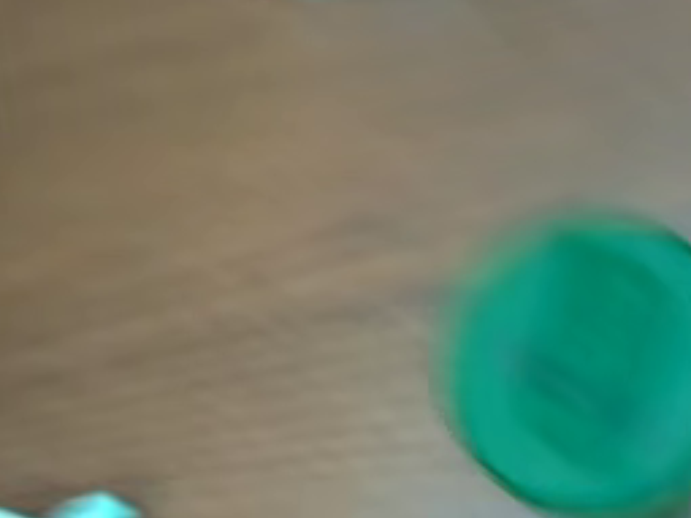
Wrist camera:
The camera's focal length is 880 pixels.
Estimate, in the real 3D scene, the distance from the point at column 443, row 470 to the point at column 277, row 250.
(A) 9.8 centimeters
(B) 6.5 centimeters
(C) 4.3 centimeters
(A)
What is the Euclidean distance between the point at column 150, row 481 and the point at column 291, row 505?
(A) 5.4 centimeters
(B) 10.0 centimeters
(A)
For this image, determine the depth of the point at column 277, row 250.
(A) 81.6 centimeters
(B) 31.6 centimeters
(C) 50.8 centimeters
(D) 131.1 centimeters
(B)
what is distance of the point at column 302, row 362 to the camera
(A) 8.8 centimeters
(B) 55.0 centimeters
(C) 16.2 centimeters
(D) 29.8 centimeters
(D)
